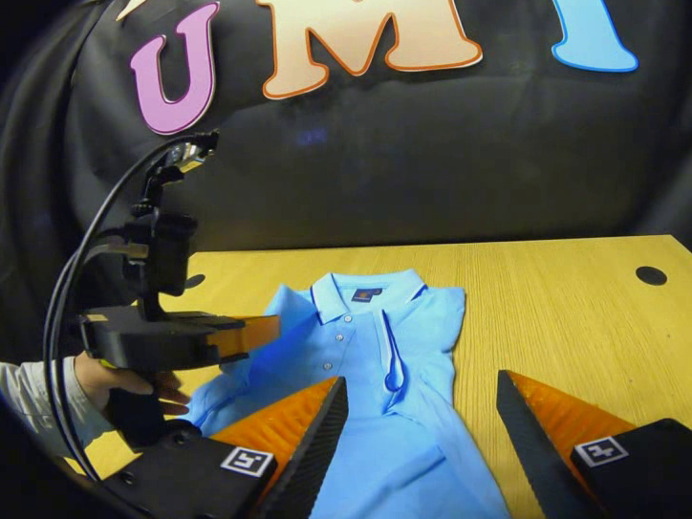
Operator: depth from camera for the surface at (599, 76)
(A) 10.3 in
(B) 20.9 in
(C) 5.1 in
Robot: A
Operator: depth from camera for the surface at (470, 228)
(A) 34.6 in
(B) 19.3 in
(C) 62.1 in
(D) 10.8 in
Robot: B
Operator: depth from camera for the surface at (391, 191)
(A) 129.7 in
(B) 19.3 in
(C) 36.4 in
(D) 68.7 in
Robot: B
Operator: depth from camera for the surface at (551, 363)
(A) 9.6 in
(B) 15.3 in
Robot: A
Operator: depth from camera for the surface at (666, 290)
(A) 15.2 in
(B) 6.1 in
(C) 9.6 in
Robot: C
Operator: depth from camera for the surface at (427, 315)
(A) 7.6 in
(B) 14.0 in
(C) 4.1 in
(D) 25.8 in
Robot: B
